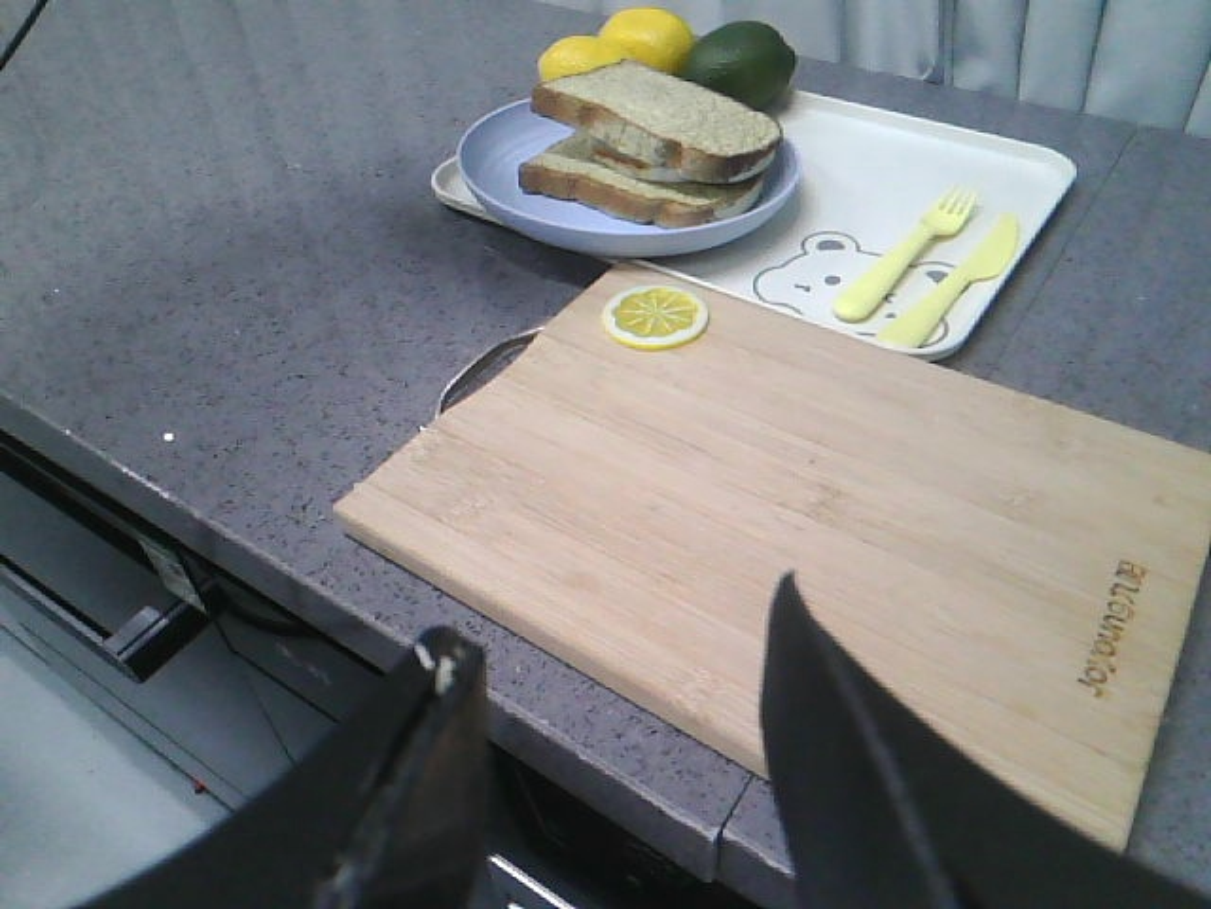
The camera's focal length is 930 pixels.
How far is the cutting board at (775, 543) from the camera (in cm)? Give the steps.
Physical size: about 32.7 cm
Edges: (426, 428), (1172, 675)
Size in the image = sqrt((1172 - 426)^2 + (675 - 428)^2) = 786 px
Depth = focal length * physical size / size in the image = 930 * 32.7 / 786 = 38.7 cm
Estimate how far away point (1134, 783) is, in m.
0.31
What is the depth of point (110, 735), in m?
1.28
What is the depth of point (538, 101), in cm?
59.5
